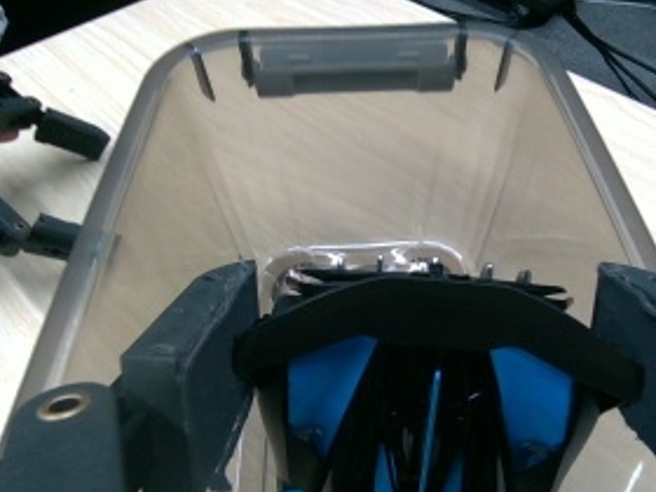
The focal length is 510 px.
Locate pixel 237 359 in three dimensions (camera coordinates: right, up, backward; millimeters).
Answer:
(-14, -18, -81)

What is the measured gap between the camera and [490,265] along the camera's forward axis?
0.269m

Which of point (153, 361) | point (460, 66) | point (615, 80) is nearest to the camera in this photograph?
point (153, 361)

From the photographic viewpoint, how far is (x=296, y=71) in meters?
0.232

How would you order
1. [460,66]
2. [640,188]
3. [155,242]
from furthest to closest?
[640,188], [460,66], [155,242]

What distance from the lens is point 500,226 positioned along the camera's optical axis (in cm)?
25.7

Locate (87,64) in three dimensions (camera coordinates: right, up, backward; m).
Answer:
(-0.202, 0.154, -0.458)

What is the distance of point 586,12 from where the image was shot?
1.658 meters

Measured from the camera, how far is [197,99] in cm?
23.0

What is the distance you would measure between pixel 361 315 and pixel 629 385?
0.138 ft

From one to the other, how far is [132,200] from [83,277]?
35 millimetres

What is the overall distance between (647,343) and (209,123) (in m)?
0.209

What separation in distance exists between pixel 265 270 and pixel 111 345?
5.87 inches

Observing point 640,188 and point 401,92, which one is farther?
point 640,188

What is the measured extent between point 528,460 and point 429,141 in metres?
0.201

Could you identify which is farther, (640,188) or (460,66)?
(640,188)

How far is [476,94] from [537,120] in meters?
0.039

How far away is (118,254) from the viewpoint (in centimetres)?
16.7

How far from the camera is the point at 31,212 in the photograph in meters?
0.351

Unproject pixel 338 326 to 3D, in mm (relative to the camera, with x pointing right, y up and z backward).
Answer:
(2, -12, -76)

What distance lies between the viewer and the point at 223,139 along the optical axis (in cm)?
25.0

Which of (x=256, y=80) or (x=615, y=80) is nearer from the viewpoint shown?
(x=256, y=80)

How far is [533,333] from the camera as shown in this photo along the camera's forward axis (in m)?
0.073
